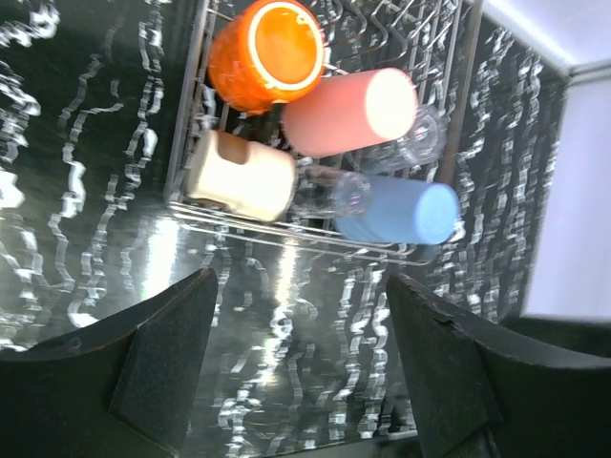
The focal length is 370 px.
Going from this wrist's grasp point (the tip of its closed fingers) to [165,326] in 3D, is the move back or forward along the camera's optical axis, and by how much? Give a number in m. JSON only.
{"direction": "back", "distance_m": 0.054}

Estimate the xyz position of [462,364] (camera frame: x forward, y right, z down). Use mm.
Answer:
(80, 34, 29)

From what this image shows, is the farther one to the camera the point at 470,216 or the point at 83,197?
the point at 470,216

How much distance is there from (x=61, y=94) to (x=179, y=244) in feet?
0.57

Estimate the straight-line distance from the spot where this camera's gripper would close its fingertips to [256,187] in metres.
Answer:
0.20

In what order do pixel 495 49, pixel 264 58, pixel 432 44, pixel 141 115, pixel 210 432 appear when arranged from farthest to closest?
pixel 495 49
pixel 432 44
pixel 210 432
pixel 141 115
pixel 264 58

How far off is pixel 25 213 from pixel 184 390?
1.023 feet

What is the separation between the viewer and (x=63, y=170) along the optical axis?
0.34m

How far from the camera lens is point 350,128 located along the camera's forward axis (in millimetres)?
334

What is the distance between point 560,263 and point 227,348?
69.4 cm

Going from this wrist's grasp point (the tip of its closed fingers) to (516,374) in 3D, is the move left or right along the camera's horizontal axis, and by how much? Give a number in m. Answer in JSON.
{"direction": "right", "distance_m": 0.036}

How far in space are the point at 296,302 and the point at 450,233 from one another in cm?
21.0

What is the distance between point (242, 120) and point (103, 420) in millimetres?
387

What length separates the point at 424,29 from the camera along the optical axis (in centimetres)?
54.0

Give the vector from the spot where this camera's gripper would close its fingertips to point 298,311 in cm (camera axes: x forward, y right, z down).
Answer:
(33.6, -0.9, 8.4)

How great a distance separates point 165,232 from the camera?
39.1 cm

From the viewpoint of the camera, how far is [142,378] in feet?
0.27

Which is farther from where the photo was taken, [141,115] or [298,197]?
[298,197]

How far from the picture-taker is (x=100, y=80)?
1.131 feet

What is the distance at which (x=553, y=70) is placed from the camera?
0.72 metres

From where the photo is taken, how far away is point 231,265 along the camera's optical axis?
17.01 inches

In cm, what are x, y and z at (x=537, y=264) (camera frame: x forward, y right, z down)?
(76.9, 48.0, 6.7)

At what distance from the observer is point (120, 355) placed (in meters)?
0.07

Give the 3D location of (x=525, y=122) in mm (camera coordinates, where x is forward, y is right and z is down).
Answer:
(693, 411, -207)

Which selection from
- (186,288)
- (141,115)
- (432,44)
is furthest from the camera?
(432,44)

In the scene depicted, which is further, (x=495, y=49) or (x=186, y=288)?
(x=495, y=49)

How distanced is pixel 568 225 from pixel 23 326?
0.90 m
